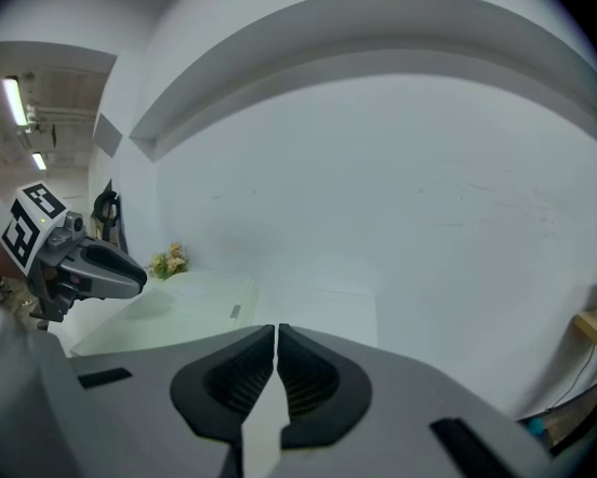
Tell me the distance between the camera and point (302, 393).
[A] 157 millimeters
[B] 72 millimeters
[C] 342 millimeters
[D] 742 millimeters
Answer: [B] 72 millimeters
How far into the scene is point (259, 182), counting from the camera?
[A] 471 millimeters
[B] 899 millimeters
Answer: [A] 471 millimeters
So how far away from us is point (372, 156) in this picture?
[A] 639 millimeters
[B] 194 millimeters
[C] 352 millimeters
Answer: [C] 352 millimeters
I want to know how far point (262, 261) is from the camera.
[A] 513 millimeters
[B] 247 millimeters
Answer: [A] 513 millimeters
Distance, point (335, 135) to point (262, 261)?
[A] 416 millimeters
[B] 652 millimeters
Answer: [A] 416 millimeters
How far away from the viewer does point (304, 172) sit?
[A] 418 millimeters
[B] 236 millimeters
Answer: [A] 418 millimeters
How far away does point (335, 135) sit from the point where this was shot?
[A] 372 millimeters
[B] 115 millimeters
[C] 251 millimeters
[D] 170 millimeters
Answer: [A] 372 millimeters
